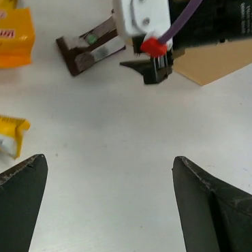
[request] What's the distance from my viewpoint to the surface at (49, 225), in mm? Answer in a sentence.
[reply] The distance from the camera to the surface at (49, 225) is 346 millimeters.
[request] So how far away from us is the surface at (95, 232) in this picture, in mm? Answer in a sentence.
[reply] Seen from the camera, the surface at (95, 232) lies at a depth of 377 millimeters.
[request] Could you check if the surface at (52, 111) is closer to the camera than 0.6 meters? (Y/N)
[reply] Y
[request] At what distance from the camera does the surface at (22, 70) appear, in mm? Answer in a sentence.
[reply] The distance from the camera to the surface at (22, 70) is 380 millimeters.
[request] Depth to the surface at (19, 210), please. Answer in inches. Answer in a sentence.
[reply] Relative to the camera, the surface at (19, 210) sits at a depth of 4.3 inches.
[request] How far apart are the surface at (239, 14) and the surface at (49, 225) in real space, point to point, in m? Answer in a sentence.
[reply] The real-world distance between the surface at (239, 14) and the surface at (49, 225) is approximately 0.333 meters.
